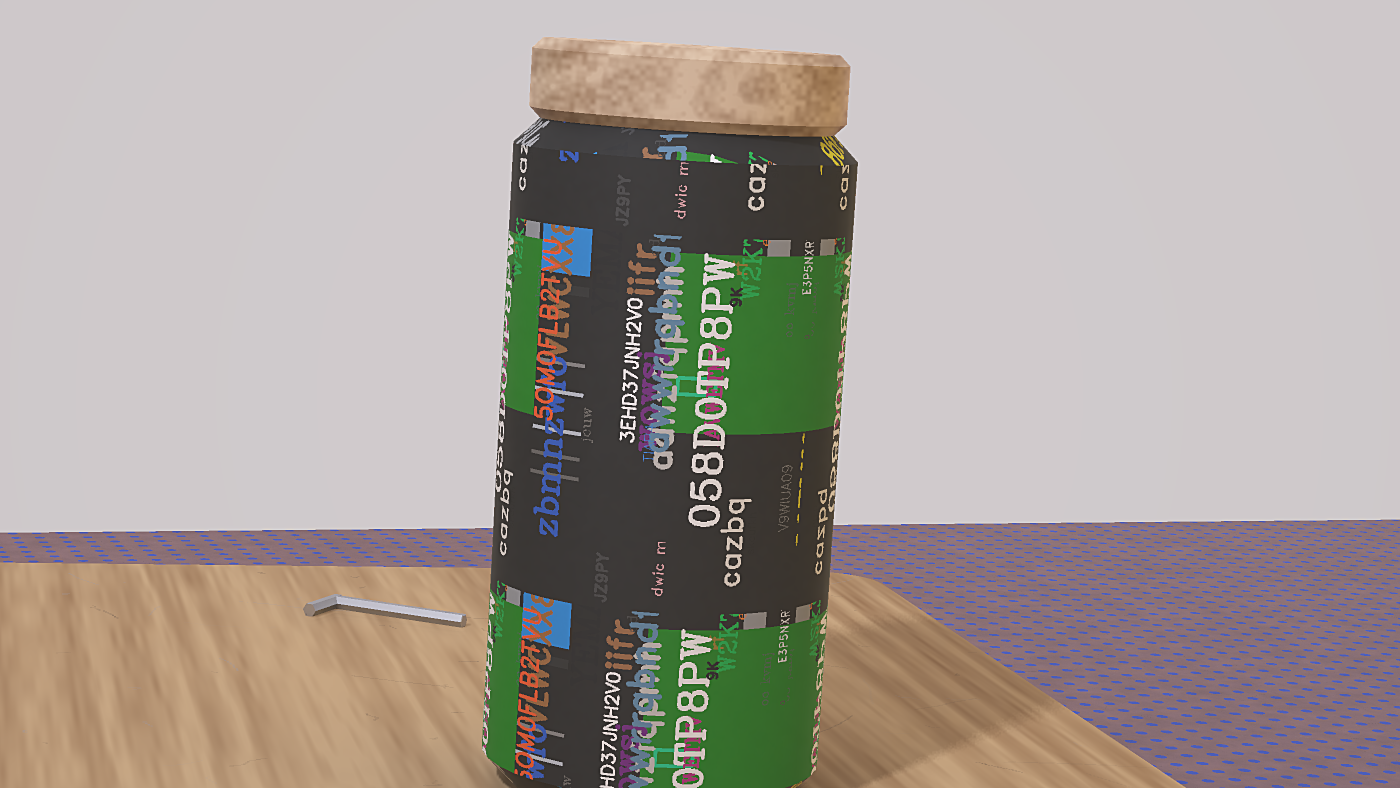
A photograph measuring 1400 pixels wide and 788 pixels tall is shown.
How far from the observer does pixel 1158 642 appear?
456.5 centimetres

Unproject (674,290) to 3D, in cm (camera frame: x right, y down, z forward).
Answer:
(-0.5, -1.9, 51.3)

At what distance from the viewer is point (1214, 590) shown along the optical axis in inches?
198.07

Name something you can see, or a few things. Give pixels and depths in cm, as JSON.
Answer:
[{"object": "hex key", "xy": [384, 610], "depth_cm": 69.3}]

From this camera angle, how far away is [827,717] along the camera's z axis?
24.41 inches

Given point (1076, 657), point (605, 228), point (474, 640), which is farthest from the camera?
point (1076, 657)

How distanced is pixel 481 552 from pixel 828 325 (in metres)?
4.463

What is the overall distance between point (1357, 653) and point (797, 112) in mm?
4212

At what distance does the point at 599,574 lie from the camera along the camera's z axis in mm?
522

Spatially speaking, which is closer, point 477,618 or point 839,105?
point 839,105

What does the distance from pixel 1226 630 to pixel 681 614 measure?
14.024 feet

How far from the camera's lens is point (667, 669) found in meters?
0.523

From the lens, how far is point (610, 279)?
515 millimetres

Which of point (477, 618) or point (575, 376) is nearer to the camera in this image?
point (575, 376)

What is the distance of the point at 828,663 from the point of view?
26.48 inches

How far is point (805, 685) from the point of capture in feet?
1.772

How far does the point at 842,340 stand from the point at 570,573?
0.068m

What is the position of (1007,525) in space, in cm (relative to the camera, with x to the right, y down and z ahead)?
(60.0, 25.7, 556.6)
